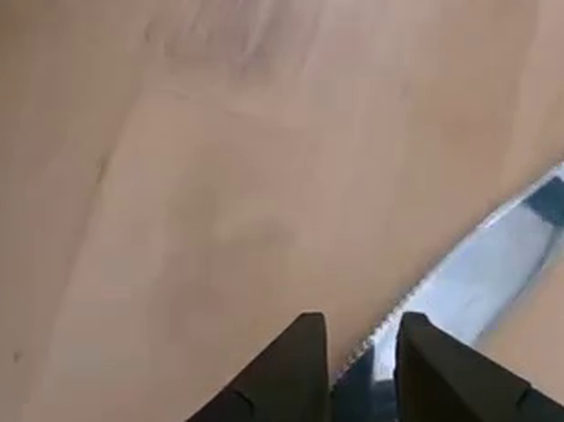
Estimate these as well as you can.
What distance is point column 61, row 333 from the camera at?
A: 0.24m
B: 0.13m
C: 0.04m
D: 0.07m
B: 0.13m
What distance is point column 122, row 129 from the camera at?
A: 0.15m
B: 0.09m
A: 0.15m
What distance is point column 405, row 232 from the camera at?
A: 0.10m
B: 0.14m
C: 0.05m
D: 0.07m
B: 0.14m
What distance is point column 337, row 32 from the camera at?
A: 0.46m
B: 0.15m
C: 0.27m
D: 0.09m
B: 0.15m
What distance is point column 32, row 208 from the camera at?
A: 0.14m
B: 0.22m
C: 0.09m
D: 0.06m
A: 0.14m
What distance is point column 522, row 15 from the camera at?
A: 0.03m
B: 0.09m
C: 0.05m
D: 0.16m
D: 0.16m
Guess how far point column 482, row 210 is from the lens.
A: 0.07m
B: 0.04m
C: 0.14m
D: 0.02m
C: 0.14m
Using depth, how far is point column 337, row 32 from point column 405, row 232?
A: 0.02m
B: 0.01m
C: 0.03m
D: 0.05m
D: 0.05m
